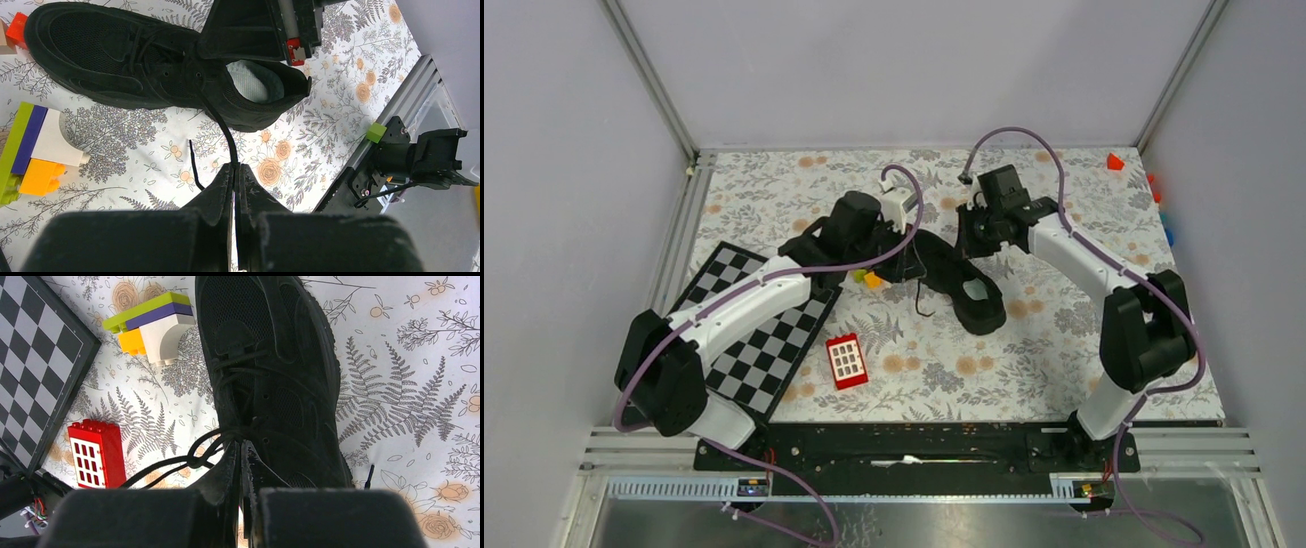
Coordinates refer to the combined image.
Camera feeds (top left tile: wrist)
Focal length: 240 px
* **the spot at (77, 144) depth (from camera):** 262 millimeters
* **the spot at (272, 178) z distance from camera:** 372 millimeters
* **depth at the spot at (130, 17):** 232 millimeters
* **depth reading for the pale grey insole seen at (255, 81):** 304 millimeters
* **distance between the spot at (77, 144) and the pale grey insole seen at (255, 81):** 214 millimeters
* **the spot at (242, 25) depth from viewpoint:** 169 millimeters
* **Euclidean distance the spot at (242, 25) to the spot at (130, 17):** 130 millimeters
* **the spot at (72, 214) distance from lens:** 33 millimeters
